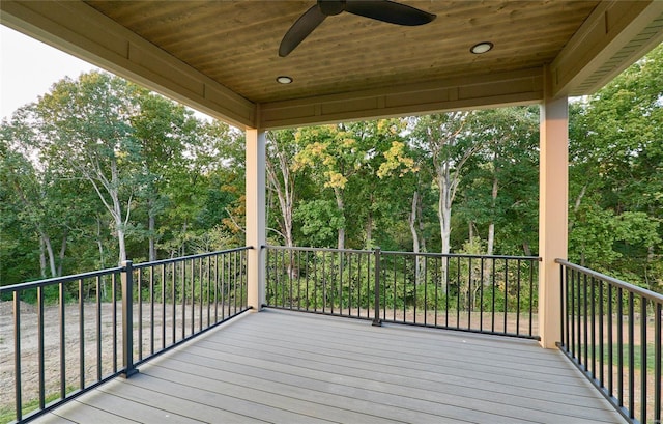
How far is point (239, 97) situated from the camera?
379cm

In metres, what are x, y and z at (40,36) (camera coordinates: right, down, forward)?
(-1.91, -1.15, 1.96)

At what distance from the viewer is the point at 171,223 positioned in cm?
1105

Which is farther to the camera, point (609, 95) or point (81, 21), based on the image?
point (609, 95)

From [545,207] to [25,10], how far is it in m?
4.29

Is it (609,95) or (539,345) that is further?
(609,95)

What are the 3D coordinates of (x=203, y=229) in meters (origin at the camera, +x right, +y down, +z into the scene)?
(-4.71, 0.65, 11.00)

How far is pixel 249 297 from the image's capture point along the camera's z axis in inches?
161

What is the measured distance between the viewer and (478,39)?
2502 mm

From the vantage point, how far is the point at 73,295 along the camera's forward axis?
10820 millimetres

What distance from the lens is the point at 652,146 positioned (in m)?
7.61

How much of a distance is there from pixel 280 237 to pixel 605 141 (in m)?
10.4

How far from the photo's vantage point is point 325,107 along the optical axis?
3.75m

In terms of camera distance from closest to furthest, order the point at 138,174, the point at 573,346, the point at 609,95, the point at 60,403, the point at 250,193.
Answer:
the point at 60,403 → the point at 573,346 → the point at 250,193 → the point at 609,95 → the point at 138,174

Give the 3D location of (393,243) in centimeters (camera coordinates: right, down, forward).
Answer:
(226, 114, 1096)

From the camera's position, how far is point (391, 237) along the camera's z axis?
431 inches

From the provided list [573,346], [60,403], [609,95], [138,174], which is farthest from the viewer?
[138,174]

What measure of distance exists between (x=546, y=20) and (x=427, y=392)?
9.42ft

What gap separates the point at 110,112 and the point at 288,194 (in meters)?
6.73

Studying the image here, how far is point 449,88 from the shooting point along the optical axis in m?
3.26

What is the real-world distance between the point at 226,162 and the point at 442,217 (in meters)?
8.17

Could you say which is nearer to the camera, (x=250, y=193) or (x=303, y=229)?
(x=250, y=193)

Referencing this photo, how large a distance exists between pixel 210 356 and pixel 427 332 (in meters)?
2.23
